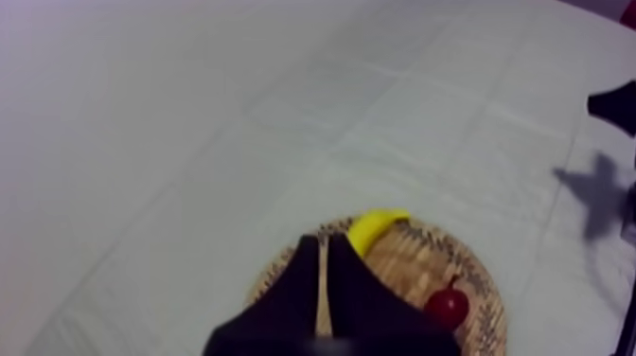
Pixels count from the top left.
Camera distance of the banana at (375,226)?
472 mm.
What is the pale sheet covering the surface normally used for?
It is normally used to cover and protect a table.
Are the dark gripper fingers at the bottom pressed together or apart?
Slightly apart
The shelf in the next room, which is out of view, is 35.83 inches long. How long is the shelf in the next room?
35.83 inches
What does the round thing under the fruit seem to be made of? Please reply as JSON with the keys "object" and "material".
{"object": "round board", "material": "wood"}
